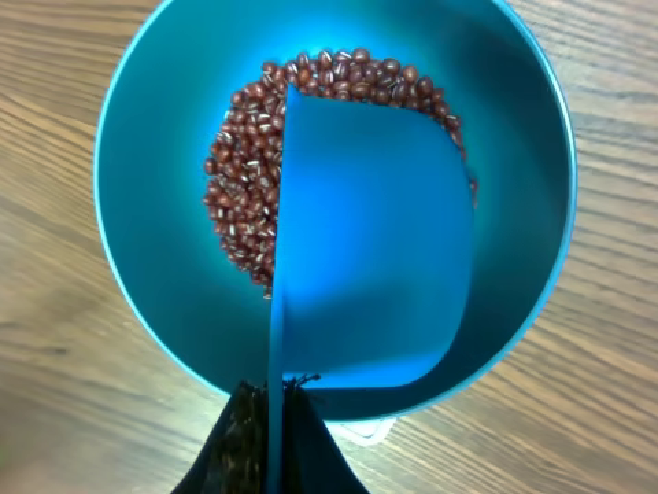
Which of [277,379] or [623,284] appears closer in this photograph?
[277,379]

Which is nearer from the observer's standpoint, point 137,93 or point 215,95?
point 137,93

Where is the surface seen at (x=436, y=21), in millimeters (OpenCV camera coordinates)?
(37, -79, 159)

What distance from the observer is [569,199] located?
136mm

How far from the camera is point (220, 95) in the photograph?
0.202m

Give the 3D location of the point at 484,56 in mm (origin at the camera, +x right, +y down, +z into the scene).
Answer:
(52, -64, 154)

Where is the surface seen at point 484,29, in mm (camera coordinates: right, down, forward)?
(48, -67, 142)

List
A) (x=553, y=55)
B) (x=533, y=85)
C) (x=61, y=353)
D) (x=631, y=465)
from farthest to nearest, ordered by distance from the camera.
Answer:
1. (x=61, y=353)
2. (x=631, y=465)
3. (x=553, y=55)
4. (x=533, y=85)

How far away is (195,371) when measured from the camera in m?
0.173

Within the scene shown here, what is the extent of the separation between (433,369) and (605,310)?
0.414 feet

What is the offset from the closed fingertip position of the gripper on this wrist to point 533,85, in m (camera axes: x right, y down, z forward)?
(0.071, -0.083, 0.045)

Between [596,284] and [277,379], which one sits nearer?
[277,379]

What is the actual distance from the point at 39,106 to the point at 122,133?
0.519ft

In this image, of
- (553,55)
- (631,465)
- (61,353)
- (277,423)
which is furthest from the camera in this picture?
(61,353)

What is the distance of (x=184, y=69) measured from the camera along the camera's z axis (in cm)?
17.8

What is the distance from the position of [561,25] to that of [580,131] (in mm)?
50

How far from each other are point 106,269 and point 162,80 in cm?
16.6

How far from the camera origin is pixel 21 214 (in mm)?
293

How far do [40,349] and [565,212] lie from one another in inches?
13.72

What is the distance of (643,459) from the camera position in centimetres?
25.1

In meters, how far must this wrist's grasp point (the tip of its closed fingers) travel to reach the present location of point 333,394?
0.082

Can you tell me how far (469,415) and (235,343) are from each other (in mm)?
149

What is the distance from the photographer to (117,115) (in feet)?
0.539

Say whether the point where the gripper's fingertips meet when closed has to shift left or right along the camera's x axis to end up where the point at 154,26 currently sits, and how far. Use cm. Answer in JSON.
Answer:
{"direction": "left", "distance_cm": 5.1}

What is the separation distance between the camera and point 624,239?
231 mm

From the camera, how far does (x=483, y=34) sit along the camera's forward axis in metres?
0.145

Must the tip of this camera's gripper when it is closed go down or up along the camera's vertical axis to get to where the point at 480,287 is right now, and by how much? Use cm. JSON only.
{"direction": "up", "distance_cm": 1.9}
